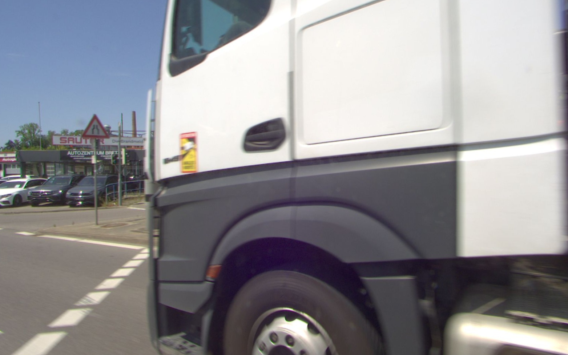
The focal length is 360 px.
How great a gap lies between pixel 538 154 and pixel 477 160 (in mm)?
228

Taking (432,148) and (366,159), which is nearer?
(432,148)

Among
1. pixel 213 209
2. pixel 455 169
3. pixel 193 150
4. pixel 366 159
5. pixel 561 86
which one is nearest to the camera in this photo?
pixel 561 86

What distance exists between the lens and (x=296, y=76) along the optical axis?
183cm

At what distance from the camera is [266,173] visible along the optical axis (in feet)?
6.50

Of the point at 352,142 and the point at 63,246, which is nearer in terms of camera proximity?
the point at 352,142

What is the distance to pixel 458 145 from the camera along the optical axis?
1353mm

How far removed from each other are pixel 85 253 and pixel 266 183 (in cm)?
721

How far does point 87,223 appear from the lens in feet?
40.4

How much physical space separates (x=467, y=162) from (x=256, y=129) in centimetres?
111

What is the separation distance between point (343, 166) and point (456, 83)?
0.61 metres

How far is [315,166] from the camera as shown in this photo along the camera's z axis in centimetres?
177

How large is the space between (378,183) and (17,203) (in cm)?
2499

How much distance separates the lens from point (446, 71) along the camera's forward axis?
1333 millimetres

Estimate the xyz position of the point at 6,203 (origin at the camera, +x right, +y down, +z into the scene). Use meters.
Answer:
(-15.33, 1.39, 20.58)

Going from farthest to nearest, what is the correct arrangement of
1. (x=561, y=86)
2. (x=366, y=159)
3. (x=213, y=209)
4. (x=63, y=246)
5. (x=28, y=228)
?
(x=28, y=228) > (x=63, y=246) > (x=213, y=209) > (x=366, y=159) > (x=561, y=86)

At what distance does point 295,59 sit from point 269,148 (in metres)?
0.47

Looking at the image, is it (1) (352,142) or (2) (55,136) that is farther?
(2) (55,136)

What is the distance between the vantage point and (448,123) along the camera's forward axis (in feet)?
4.41

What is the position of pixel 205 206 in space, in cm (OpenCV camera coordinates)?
(-48, 17, 222)

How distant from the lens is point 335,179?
1.71 meters

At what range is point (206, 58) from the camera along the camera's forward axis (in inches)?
88.1

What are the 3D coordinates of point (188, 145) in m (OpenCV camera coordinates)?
(-0.61, -0.20, 2.33)
